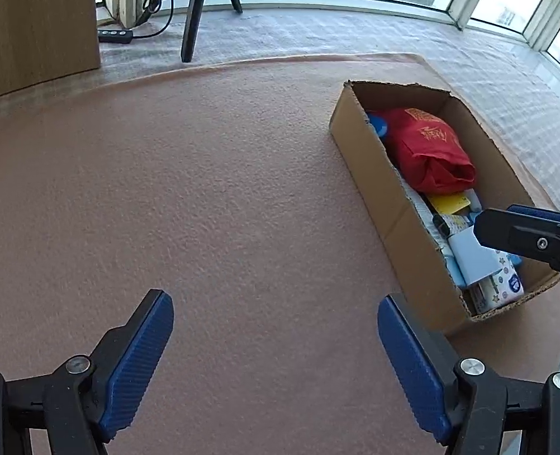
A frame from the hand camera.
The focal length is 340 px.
Comparing how far the point at (318,233) and the point at (314,388) are from the camera, the farther is the point at (318,233).
Looking at the point at (227,344) and the point at (107,351), the one further back is the point at (227,344).
As the crow flies, the red cloth bag at pixel (431,151) to the open cardboard box at pixel (392,207) is seventy-eight millimetres.
Seen from the camera, the point at (494,173) lies at a depth of three hundred forty-nine millimetres.
